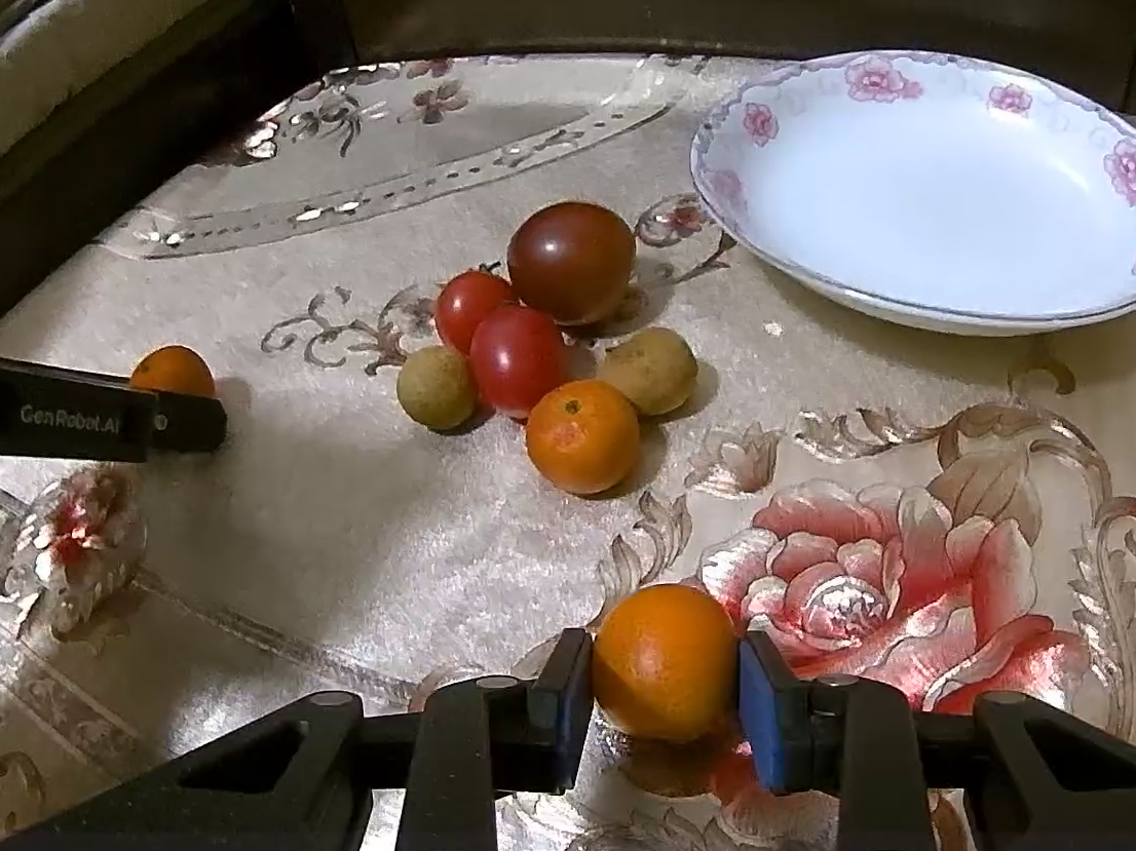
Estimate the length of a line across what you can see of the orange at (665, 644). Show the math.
Real span ≈ 2.9 cm
Opposite edges: (665, 584), (665, 740)
Span in pixels = 740 − 584 = 156 px
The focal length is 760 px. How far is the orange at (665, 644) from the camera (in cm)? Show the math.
Depth = focal length × real span ÷ span in pixels = 760 × 2.9 ÷ 156 = 14.1 cm
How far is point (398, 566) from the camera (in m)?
0.202
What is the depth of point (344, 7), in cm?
38.6
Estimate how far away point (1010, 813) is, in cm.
6.7
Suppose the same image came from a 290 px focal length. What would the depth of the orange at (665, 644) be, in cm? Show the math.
Depth = focal length × real span ÷ span in pixels = 290 × 2.9 ÷ 156 = 5.4 cm
